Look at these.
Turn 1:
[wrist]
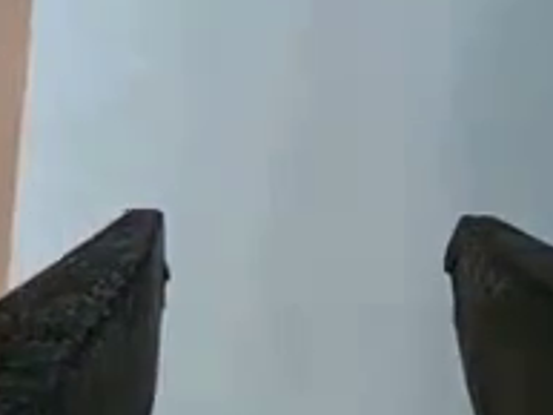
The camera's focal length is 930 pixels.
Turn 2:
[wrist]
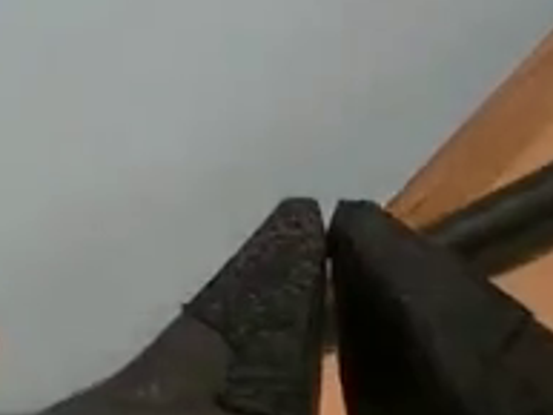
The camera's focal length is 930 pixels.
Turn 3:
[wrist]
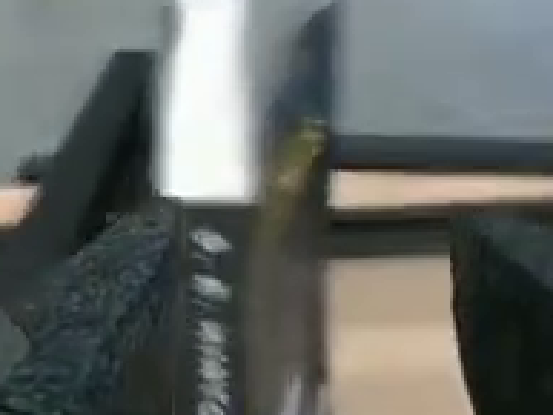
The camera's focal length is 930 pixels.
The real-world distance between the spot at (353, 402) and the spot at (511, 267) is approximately 13.5 inches.
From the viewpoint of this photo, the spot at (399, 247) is 17.4 inches away.
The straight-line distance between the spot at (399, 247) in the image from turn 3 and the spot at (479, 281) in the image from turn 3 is 13.8 inches.
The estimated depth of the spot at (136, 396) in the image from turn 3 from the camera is 3.1 inches.
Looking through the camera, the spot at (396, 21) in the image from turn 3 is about 52.0 inches away.
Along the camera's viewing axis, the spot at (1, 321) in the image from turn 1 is 3.0 inches out.
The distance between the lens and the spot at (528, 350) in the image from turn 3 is 3.2 inches.
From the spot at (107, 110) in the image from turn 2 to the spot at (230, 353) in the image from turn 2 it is 6.6 inches.
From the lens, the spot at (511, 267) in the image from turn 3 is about 3.5 inches away.
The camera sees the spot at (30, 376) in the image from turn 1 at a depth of 2.7 inches.
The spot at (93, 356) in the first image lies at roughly 2.9 inches from the camera.
